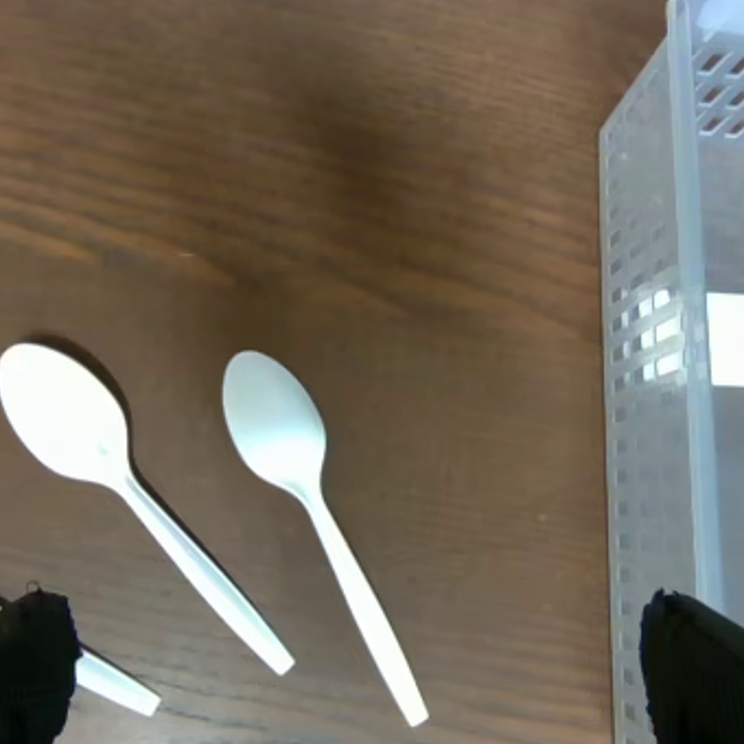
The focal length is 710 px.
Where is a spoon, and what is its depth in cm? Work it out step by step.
Pixel: (270, 410)
Opposite edges: (237, 358), (410, 669)
Apparent span = √((410 - 237)² + (669 - 358)²) = 356 px
True span ≈ 15.0 cm
Depth = focal length · true span / apparent span = 710 · 15.0 / 356 = 29.9 cm
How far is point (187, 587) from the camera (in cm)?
28.9
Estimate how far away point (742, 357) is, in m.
0.337
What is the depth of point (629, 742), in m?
0.292
